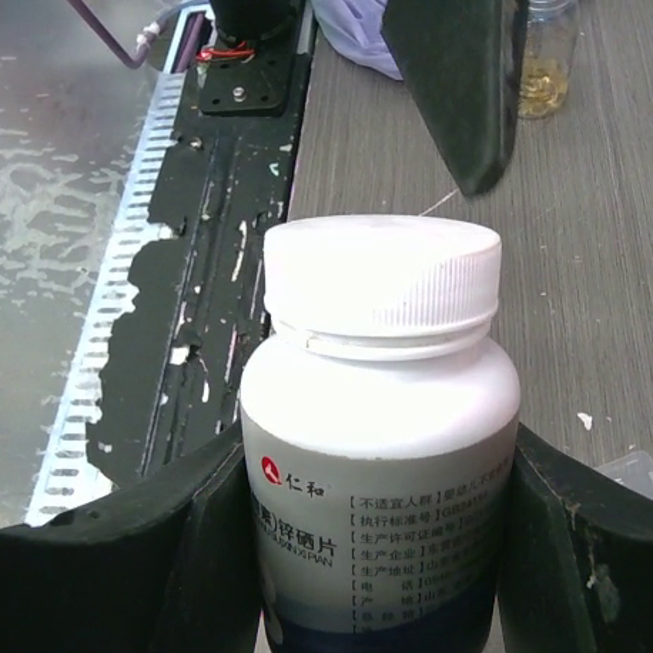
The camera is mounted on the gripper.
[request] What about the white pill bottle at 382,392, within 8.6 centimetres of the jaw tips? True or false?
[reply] True
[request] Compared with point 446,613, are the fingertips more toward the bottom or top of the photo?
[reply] Top
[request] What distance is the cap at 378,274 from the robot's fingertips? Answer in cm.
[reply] 7.2
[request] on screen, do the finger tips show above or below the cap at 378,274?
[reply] Below
